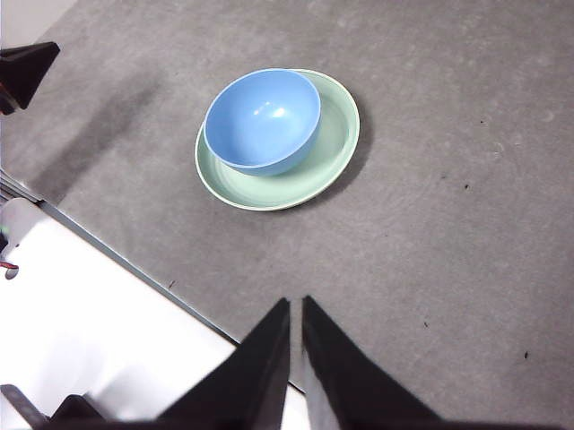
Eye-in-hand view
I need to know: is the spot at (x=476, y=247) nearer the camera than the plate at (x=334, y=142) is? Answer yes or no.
yes

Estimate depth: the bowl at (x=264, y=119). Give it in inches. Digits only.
19.5

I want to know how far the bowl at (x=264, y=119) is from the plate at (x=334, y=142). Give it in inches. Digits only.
3.7

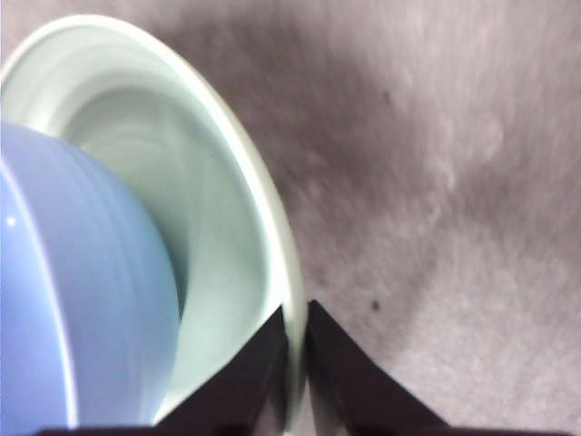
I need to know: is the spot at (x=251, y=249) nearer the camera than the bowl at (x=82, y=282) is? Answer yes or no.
no

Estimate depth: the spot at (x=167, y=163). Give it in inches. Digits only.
6.0

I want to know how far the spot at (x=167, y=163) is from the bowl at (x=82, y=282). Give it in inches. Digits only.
2.5

